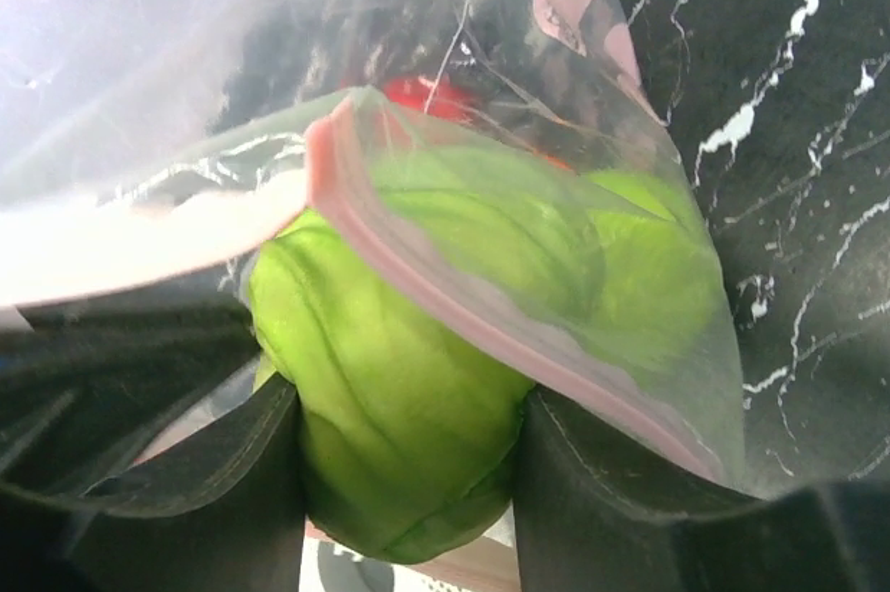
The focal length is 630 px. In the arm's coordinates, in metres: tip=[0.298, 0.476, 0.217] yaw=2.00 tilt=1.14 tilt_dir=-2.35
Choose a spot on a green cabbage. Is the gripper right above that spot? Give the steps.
Green cabbage: at (401, 362)
Spot straight below the gripper: (414, 360)
Gap right in the image ≈ 0.024 m (measured in the arm's xy plane; from this camera angle, the point appears left of the landing spot)
Gap up in the image ≈ -0.001 m
Image right, in the arm's axes = (cos(yaw), sin(yaw)) = (cos(2.00), sin(2.00)) = (-0.416, 0.909)
Image up, in the arm's axes = (-sin(yaw), cos(yaw)) = (-0.909, -0.416)
Move = gap right × image right + gap up × image up = 0.024 × (-0.416, 0.909) + (-0.001) × (-0.909, -0.416) = (-0.009, 0.022) m
Target = tip + move = (0.298, 0.476) + (-0.009, 0.022) = (0.289, 0.498) m
Distance to move = √((-0.009)² + 0.022²) = 0.024 m
Lined up (within 0.02 m)? 0.024 ≥ 0.02, so no
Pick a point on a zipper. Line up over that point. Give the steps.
Zipper: at (459, 303)
Spot straight below the gripper: (414, 360)
Gap right in the image ≈ 0.035 m
Gap up in the image ≈ 0.008 m
Image right, in the arm's axes = (cos(yaw), sin(yaw)) = (cos(2.00), sin(2.00)) = (-0.416, 0.909)
Image up, in the arm's axes = (-sin(yaw), cos(yaw)) = (-0.909, -0.416)
Move = gap right × image right + gap up × image up = 0.035 × (-0.416, 0.909) + 0.008 × (-0.909, -0.416) = (-0.022, 0.028) m
Target = tip + move = (0.298, 0.476) + (-0.022, 0.028) = (0.276, 0.504) m
Distance to move = √((-0.022)² + 0.028²) = 0.036 m
Lined up before moving (within 0.02 m)? 0.036 ≥ 0.02, so no
